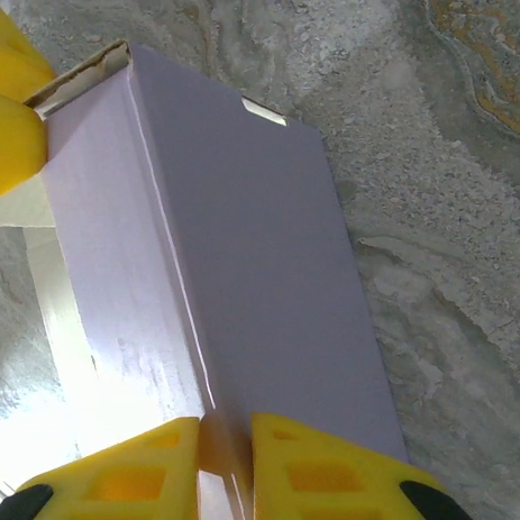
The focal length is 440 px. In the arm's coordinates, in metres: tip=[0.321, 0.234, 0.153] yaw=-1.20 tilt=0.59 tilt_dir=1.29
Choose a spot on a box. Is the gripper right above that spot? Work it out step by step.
Box: pixel (206, 258)
Where the gripper would land: (226, 436)
Error right in the image ≈ -0.008 m
Error up in the image ≈ 0.037 m
Image right, in the arm's axes = (cos(yaw), sin(yaw)) = (cos(-1.20), sin(-1.20)) = (0.362, -0.932)
Image up, in the arm's axes = (-sin(yaw), cos(yaw)) = (0.932, 0.362)
Move = error right × image right + error up × image up = -0.008 × (0.362, -0.932) + 0.037 × (0.932, 0.362) = (0.032, 0.021) m
Target = tip + move = (0.321, 0.234) + (0.032, 0.021) = (0.353, 0.255) m
Length of the move = √(0.032² + 0.021²) = 0.038 m
Lined up (within 0.02 m)? 0.038 ≥ 0.02, so no
